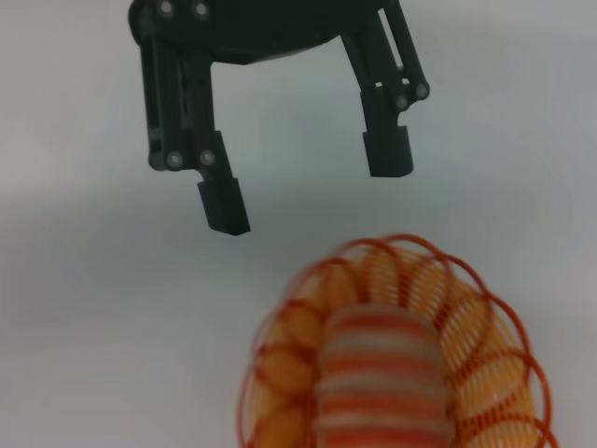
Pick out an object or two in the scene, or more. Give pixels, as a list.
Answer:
- basket (487, 319)
- bread (378, 383)

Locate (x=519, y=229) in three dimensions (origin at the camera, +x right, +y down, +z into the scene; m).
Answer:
(0.127, 0.002, 0.337)

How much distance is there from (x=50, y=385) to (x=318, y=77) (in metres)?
0.236

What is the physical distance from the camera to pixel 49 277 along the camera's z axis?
0.956 ft

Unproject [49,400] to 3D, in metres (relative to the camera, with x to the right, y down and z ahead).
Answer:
(-0.119, 0.082, 0.267)

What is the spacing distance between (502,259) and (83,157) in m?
0.246

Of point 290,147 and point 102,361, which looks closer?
point 102,361

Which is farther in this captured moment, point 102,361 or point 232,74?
point 232,74

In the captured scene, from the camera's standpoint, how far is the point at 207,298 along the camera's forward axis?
295mm

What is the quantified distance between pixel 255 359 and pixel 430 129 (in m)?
0.184

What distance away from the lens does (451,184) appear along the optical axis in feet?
1.131

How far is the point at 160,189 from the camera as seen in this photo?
31.9cm

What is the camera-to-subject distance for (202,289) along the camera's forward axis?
297mm

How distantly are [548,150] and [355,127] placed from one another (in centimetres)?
12.5

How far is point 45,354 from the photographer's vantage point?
0.904 feet

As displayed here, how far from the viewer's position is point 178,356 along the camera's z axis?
282mm

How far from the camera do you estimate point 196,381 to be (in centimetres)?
27.8
